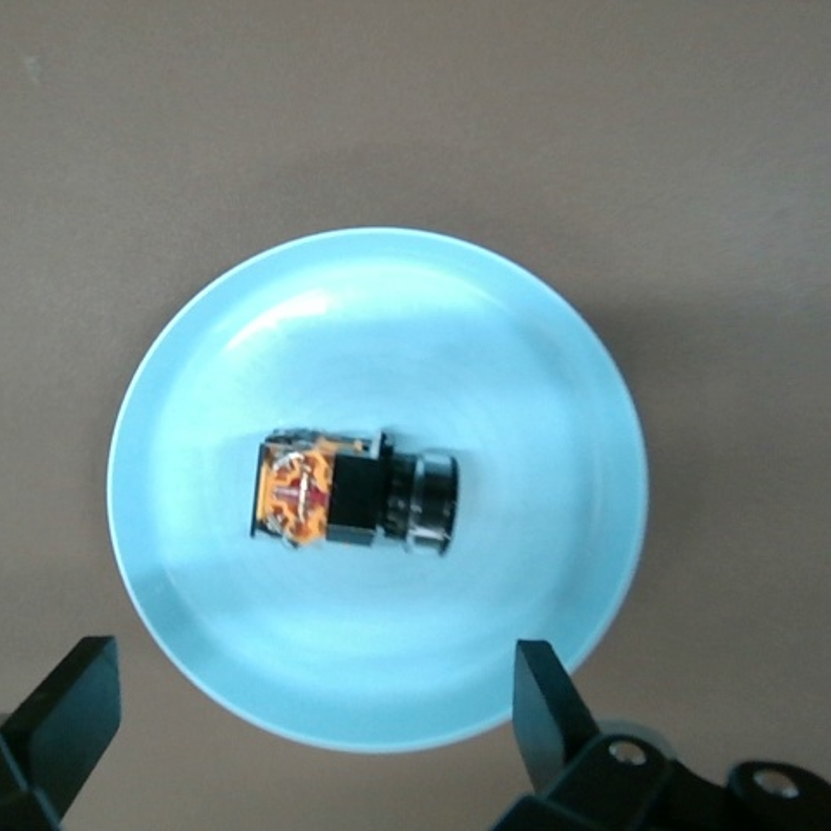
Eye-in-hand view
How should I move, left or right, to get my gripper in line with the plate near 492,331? right
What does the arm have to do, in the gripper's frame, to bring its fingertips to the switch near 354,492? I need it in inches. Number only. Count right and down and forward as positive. +0.3, -1.4, +2.1
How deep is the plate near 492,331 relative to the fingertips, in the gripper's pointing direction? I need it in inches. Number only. 3.0
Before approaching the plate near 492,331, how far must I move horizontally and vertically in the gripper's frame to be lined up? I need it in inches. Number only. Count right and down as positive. +2.2, -3.4
